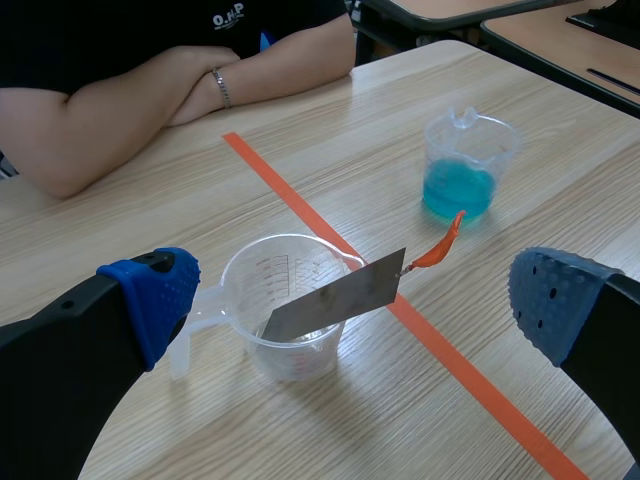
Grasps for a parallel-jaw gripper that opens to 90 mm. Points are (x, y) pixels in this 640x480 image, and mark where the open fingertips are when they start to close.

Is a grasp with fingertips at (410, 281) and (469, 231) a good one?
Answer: Yes

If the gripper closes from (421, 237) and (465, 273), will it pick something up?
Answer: Yes

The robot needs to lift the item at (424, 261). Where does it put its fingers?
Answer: [[427, 244], [458, 266]]

